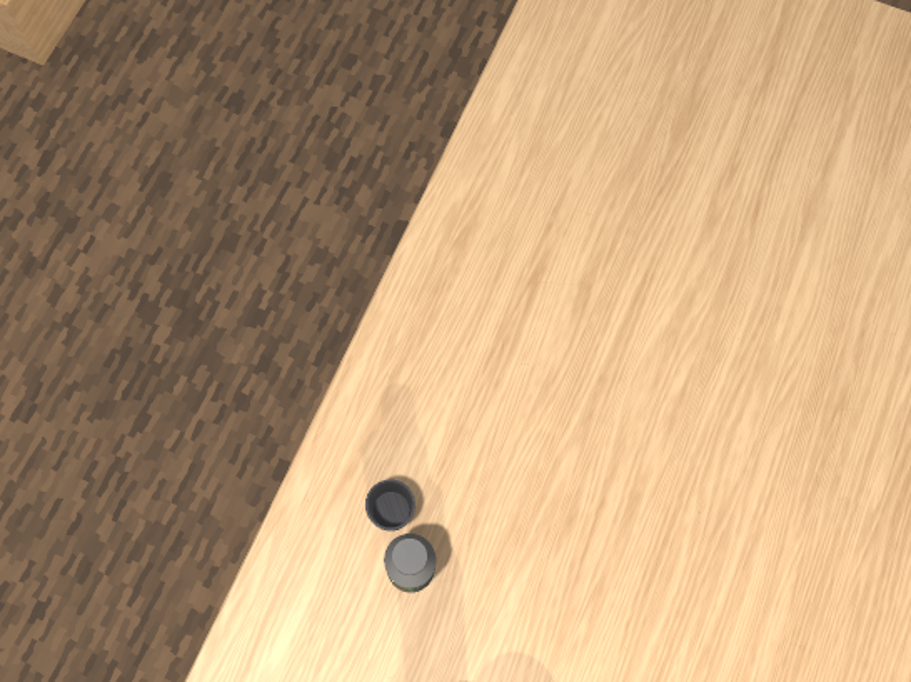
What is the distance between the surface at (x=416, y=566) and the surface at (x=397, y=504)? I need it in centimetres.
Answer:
13.0 centimeters.
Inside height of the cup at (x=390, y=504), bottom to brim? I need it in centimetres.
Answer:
3.8 centimeters.
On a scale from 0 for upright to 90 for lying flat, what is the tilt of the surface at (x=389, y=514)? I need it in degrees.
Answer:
90 degrees.
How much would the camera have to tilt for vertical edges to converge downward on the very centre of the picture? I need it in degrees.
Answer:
17 degrees.
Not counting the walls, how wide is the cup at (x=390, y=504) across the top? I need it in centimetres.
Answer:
4.3 centimeters.
